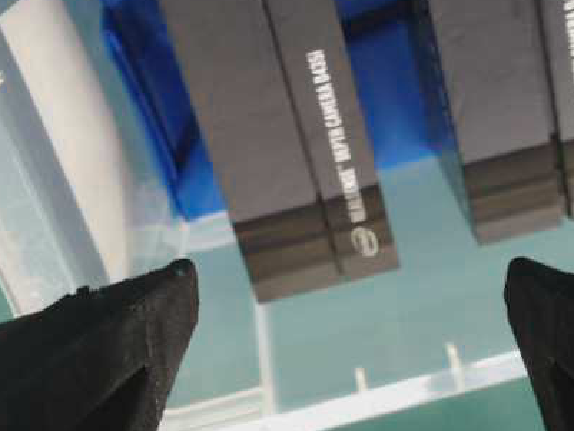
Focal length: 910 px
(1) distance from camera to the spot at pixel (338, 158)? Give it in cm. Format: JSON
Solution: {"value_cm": 30.4}
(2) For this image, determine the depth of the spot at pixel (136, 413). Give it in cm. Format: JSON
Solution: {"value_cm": 14.0}
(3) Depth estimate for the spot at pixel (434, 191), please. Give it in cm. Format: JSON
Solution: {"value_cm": 37.0}
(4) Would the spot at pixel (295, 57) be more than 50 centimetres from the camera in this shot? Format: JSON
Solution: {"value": false}
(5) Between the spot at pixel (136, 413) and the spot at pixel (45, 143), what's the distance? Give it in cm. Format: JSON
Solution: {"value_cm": 14.5}
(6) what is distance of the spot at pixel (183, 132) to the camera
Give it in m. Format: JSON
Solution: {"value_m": 0.385}
